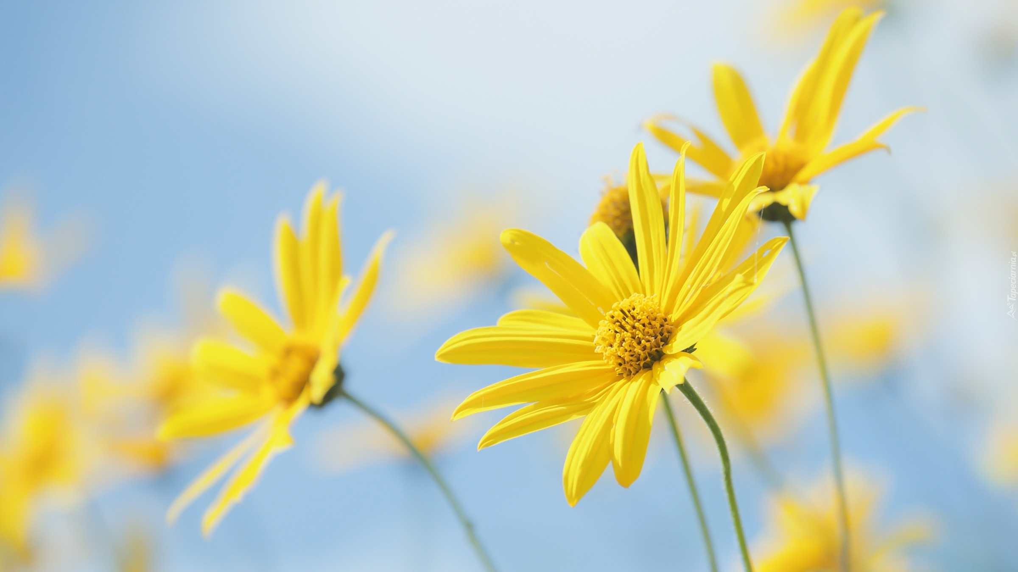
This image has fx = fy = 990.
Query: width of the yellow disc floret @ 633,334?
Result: 0.6 inches, roughly.
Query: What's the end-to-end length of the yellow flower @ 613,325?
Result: It's 2.7 inches long.
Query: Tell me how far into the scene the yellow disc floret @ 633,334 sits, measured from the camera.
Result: 6.7 inches from the camera.
